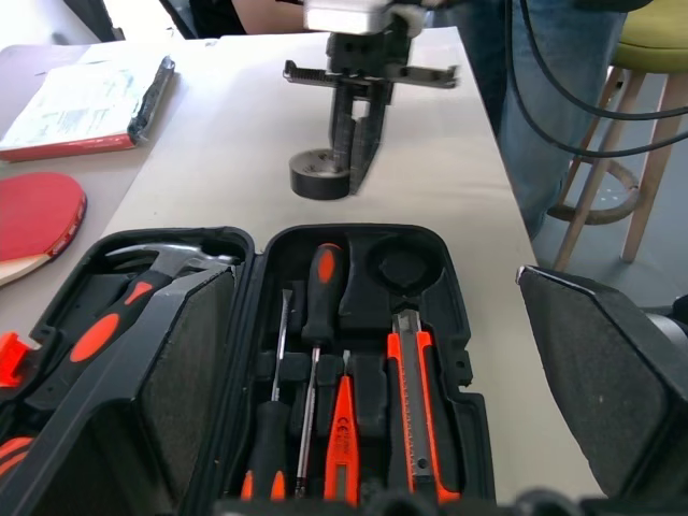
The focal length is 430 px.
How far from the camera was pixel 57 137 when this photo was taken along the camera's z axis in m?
0.499

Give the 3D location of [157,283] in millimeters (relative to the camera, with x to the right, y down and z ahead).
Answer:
(-134, 16, 309)

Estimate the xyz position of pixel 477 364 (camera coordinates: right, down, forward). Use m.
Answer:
(0.086, 0.066, 0.269)

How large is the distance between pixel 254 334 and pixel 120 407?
0.723 feet

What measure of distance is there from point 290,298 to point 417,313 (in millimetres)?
89

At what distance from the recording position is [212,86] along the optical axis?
0.590 m

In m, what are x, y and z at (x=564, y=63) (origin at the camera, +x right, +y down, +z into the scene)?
(0.331, -0.294, 0.627)

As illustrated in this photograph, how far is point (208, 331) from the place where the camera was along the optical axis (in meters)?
0.084

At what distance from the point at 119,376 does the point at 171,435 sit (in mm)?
13

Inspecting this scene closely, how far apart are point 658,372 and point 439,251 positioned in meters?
0.252

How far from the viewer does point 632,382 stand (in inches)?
2.55

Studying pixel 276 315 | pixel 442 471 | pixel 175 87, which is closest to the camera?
pixel 442 471

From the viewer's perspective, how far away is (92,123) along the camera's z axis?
51.2cm

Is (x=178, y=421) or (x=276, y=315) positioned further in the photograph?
(x=276, y=315)

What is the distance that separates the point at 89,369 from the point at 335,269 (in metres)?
0.254

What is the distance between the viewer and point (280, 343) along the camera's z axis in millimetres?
277

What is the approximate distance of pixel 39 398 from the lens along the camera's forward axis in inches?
9.86

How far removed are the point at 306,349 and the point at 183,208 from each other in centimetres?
22.2

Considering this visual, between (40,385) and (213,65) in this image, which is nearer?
(40,385)

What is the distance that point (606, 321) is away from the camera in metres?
0.071

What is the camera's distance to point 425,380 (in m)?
0.251

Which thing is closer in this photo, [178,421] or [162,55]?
[178,421]

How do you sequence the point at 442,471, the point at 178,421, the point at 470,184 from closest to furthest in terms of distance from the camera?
the point at 178,421
the point at 442,471
the point at 470,184
